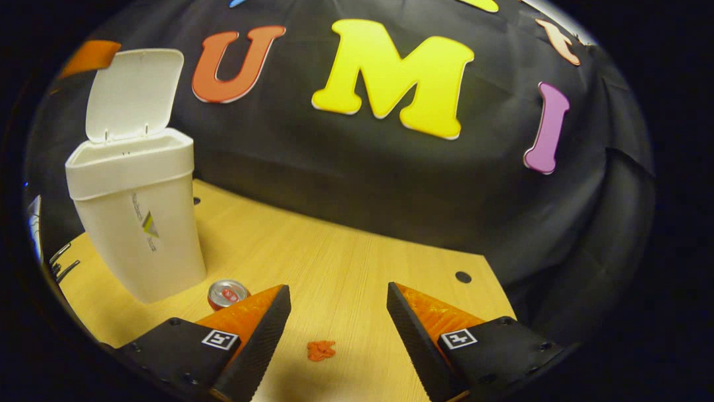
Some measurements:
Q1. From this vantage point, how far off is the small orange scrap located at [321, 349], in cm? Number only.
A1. 26.1

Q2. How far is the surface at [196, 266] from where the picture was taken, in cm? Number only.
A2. 27.5

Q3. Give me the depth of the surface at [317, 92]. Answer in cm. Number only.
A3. 48.0

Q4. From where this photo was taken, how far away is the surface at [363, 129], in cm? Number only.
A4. 52.3

